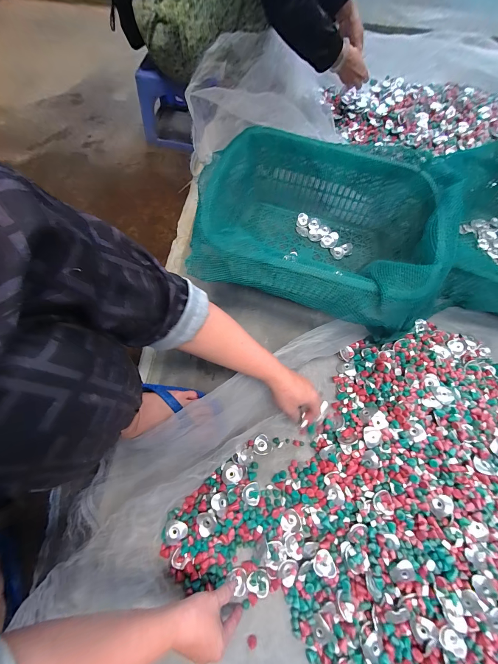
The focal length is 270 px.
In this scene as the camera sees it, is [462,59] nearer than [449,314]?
No

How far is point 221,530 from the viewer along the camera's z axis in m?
0.453

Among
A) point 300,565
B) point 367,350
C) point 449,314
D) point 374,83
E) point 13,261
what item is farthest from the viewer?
point 374,83

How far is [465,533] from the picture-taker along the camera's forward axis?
43.0cm

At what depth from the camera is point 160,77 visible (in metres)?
0.813

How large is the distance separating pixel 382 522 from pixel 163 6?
1.166 metres

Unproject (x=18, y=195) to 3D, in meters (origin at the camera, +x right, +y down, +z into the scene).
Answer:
(-0.116, -0.068, 0.134)

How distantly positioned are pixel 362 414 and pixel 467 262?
0.374m

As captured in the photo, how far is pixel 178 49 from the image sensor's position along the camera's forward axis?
2.228 feet

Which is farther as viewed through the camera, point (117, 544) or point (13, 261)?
point (117, 544)

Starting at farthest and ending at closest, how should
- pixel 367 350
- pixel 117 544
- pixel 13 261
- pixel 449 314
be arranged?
pixel 449 314 > pixel 367 350 > pixel 117 544 > pixel 13 261

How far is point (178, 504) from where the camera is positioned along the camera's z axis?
467 millimetres

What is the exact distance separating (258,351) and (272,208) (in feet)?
1.580

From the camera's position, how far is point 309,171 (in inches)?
25.10

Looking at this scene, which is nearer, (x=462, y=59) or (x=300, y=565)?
(x=300, y=565)

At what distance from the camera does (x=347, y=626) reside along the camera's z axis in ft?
1.365

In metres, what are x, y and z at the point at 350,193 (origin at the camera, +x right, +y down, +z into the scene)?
(0.249, -0.341, 0.658)

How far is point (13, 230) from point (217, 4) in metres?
0.856

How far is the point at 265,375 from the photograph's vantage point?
0.407 metres

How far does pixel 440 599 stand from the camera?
0.417 m

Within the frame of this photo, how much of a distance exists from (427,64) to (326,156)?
3.071 feet

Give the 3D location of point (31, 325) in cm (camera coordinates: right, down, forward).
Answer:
(-13.3, -0.4, 16.3)

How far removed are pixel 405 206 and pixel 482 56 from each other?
1042 mm
